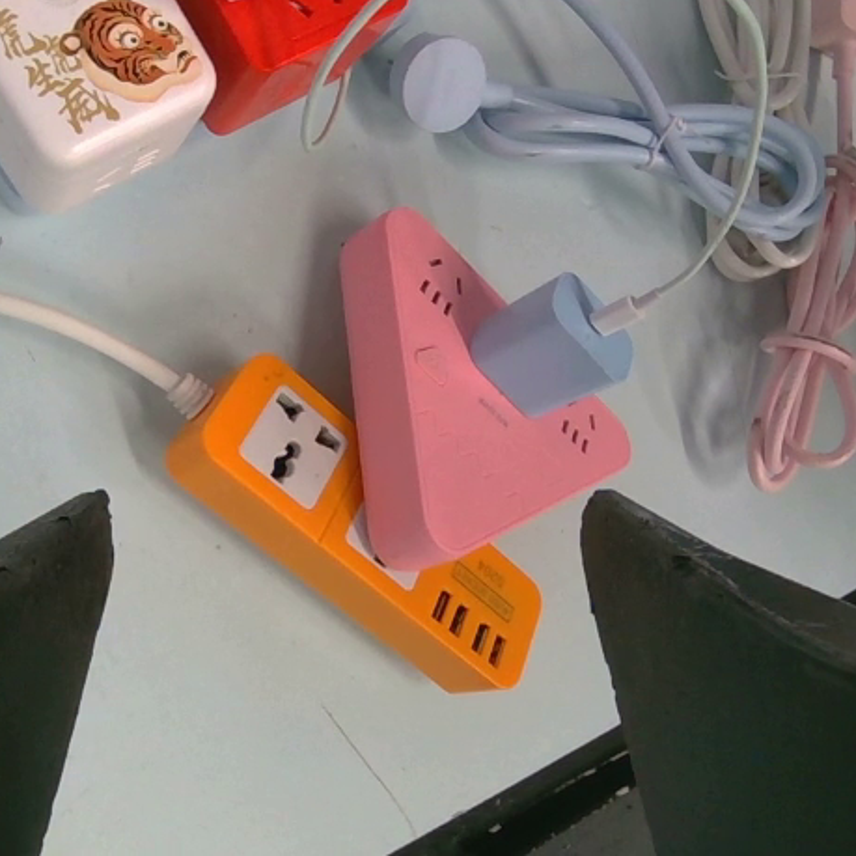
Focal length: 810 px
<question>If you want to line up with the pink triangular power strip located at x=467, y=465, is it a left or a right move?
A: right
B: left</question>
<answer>A: right</answer>
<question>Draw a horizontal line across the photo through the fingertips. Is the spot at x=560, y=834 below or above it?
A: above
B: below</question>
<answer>B: below</answer>
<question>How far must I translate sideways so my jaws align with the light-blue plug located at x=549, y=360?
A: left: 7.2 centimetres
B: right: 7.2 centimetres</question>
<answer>B: right: 7.2 centimetres</answer>
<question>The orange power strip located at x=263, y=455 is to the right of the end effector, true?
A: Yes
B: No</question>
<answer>B: No</answer>
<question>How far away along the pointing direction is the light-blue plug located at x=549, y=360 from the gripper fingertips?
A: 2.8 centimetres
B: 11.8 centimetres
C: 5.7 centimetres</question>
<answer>B: 11.8 centimetres</answer>
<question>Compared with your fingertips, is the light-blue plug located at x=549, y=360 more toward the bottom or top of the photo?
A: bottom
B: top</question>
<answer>B: top</answer>
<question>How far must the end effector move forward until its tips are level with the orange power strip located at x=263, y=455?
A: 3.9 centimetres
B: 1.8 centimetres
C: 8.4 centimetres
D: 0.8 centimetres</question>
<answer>C: 8.4 centimetres</answer>
